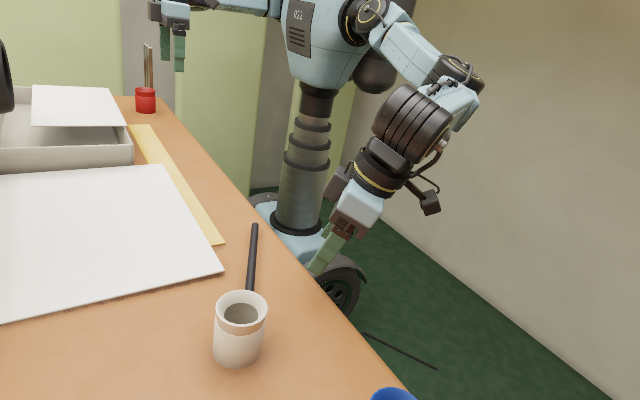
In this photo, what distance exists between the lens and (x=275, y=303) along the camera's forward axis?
0.473 meters

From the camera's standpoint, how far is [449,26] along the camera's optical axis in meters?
1.771

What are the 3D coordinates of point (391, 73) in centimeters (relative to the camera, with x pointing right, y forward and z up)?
(21.1, 109.9, 37.4)

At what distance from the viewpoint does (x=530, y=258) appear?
1579 millimetres

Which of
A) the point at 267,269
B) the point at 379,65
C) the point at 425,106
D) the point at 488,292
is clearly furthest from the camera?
the point at 488,292

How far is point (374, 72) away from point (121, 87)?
3.422ft

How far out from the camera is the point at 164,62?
176.0cm

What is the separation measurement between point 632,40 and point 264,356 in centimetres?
152.6

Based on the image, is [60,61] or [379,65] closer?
[379,65]

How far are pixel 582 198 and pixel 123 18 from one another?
1992 mm

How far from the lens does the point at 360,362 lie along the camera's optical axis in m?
0.416

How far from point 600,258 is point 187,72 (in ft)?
5.865

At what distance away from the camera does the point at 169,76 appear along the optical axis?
5.906 ft

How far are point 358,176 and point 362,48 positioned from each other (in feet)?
2.274

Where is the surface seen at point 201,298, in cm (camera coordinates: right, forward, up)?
(-14.6, 45.8, -12.1)

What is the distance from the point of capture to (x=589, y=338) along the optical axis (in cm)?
142.7

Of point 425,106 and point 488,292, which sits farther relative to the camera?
point 488,292

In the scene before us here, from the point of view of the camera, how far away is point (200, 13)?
1.518m

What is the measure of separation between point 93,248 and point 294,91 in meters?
1.599

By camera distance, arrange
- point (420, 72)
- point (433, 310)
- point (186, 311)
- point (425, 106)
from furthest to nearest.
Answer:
1. point (433, 310)
2. point (420, 72)
3. point (186, 311)
4. point (425, 106)

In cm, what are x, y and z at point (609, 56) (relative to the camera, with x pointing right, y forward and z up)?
(99.3, 127.6, 49.2)

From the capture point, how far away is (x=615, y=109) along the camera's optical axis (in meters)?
1.279

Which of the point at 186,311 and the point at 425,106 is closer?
the point at 425,106
